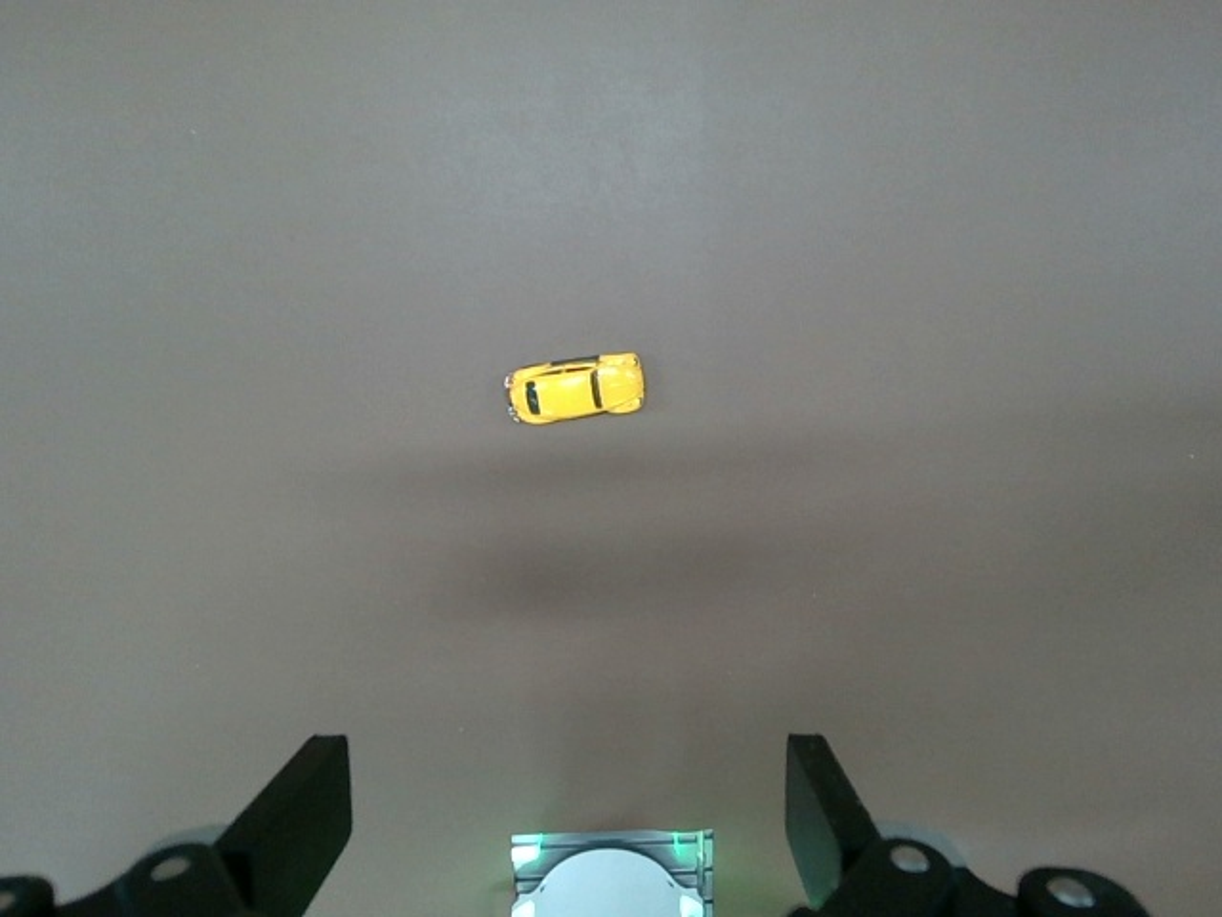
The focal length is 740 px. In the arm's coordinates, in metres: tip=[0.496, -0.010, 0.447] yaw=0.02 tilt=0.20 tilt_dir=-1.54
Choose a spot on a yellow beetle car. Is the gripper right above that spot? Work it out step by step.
Yellow beetle car: pixel (562, 390)
Where the gripper would land: (600, 391)
Offset right in the image: about -0.029 m
Offset up in the image: about 0.002 m
Image right, in the arm's axes = (cos(yaw), sin(yaw)) = (cos(0.02), sin(0.02)) = (1.000, 0.020)
Image up, in the arm's axes = (-sin(yaw), cos(yaw)) = (-0.020, 1.000)
Move = offset right * image right + offset up * image up = -0.029 * (1.000, 0.020) + 0.002 * (-0.020, 1.000) = (-0.029, 0.001) m
Goal = tip + move = (0.496, -0.010) + (-0.029, 0.001) = (0.467, -0.009) m
Length of the move = sqrt((-0.029)^2 + 0.001^2) = 0.029 m
Lined up (within 0.02 m)? 0.029 >= 0.02, so no
